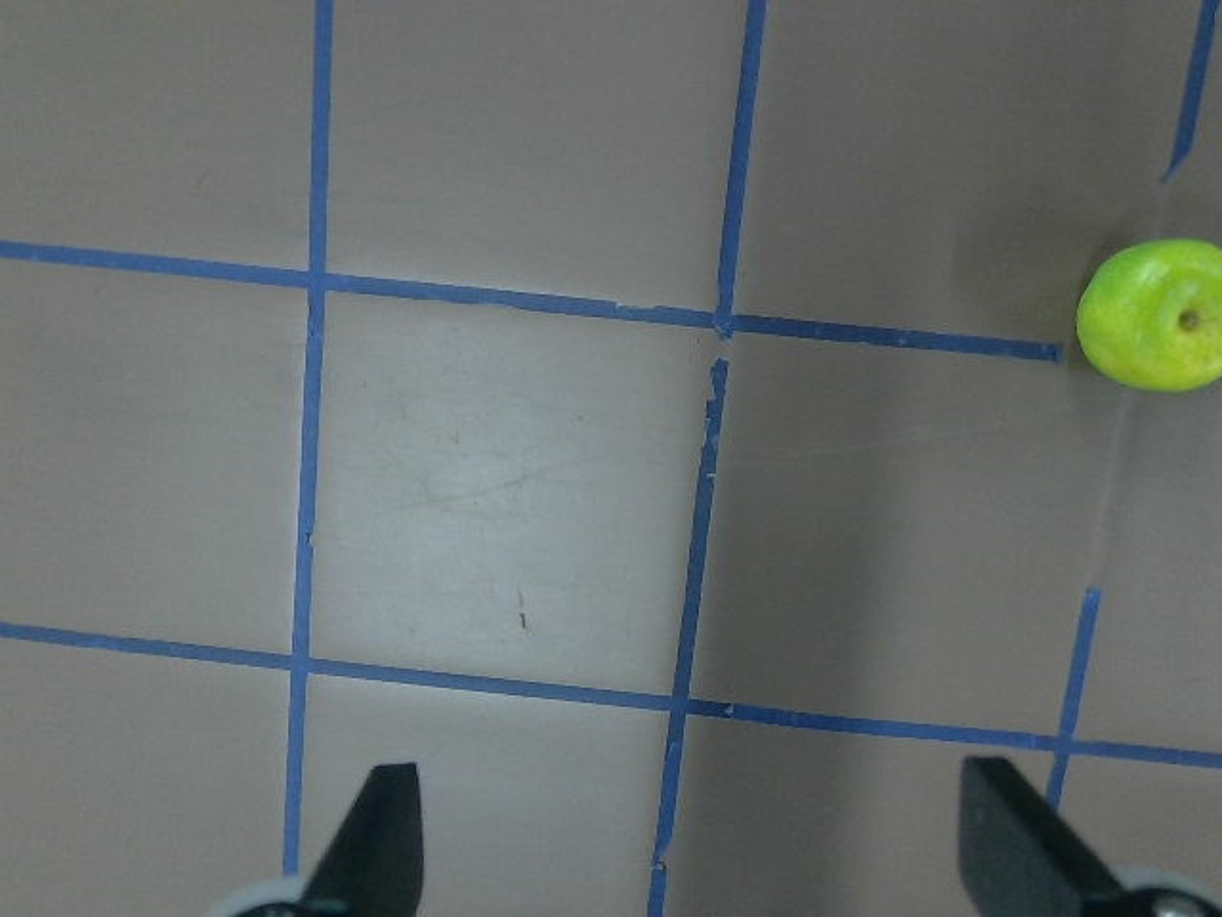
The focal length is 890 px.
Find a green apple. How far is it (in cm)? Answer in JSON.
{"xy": [1152, 304], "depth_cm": 44.9}
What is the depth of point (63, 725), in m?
0.571
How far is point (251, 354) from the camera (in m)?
0.528
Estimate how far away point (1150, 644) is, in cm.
53.9
